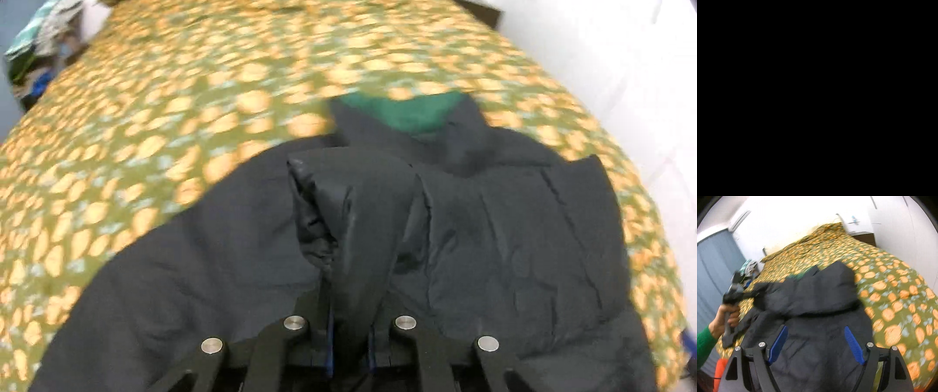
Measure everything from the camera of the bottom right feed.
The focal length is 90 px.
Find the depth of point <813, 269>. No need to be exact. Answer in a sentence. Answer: The camera sees point <813, 269> at a depth of 452 mm.
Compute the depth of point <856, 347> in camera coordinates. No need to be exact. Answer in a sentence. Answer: From the lens, point <856, 347> is about 73 mm away.
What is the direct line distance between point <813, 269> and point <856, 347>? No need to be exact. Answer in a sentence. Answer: The distance separating point <813, 269> and point <856, 347> is roughly 429 mm.
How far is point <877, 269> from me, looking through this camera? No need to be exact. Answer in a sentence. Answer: The camera sees point <877, 269> at a depth of 313 mm.
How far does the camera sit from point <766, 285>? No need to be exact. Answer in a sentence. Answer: The camera is separated from point <766, 285> by 358 mm.
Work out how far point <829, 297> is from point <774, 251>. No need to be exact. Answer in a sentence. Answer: The direct distance between point <829, 297> and point <774, 251> works out to 1746 mm.
